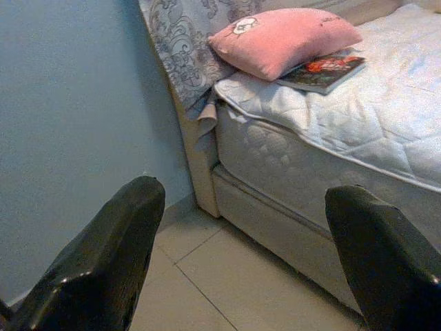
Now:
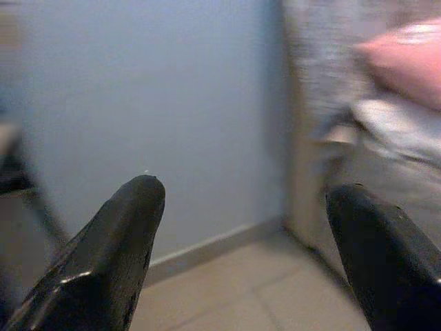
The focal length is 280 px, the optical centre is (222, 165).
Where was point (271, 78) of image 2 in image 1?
[146, 75]
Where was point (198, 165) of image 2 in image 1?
[95, 163]
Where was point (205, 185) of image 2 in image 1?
[107, 181]
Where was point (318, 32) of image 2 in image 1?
[168, 30]
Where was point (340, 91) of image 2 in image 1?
[200, 76]
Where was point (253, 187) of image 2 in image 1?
[156, 174]
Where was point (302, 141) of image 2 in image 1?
[185, 125]
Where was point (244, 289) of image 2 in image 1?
[165, 266]
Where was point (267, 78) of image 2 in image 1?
[143, 74]
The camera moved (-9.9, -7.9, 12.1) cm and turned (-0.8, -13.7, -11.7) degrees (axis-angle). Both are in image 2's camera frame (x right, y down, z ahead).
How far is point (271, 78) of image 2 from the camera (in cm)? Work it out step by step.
In image 1: (146, 75)
Lens distortion: small
With the camera's turn undone = (146, 75) rotated by (0.8, 13.7, 11.7) degrees = (234, 67)
Disparity in x = 234 - 271 = -37 px
Pixels from centre = 234 - 222 = 12 px
Depth = (focal length * move right - pixels from centre * move ahead) / disparity = (280 * (-9.9) - 12 * 12.1) / (-37) = (-2772 - 145.2) / (-37) = -2917.2 / (-37) = 78.8 cm
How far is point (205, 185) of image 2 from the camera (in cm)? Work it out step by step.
In image 1: (107, 181)
Lens distortion: small
With the camera's turn undone = (107, 181) rotated by (0.8, 13.7, 11.7) degrees = (179, 161)
Disparity in x = 179 - 205 = -26 px
Pixels from centre = 179 - 222 = -43 px
Depth = (focal length * move right - pixels from centre * move ahead) / disparity = (280 * (-9.9) - (-43) * 12.1) / (-26) = (-2772 - (-520.3)) / (-26) = -2251.7 / (-26) = 86.6 cm
